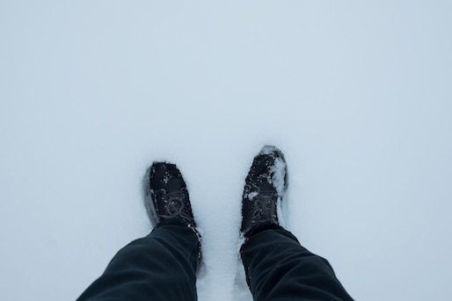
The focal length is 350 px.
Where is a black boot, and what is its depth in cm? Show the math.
Location: (264, 190)
Opposite edges: (249, 236), (274, 146)
Span in pixels = √((274 − 249)² + (236 − 146)²) = 93 px
Physical span ≈ 20.0 cm
Distance = focal length × physical span ÷ span in pixels = 350 × 20.0 ÷ 93 = 75.3 cm
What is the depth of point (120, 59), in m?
0.742
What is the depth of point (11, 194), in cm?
76.0
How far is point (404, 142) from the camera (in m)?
0.779
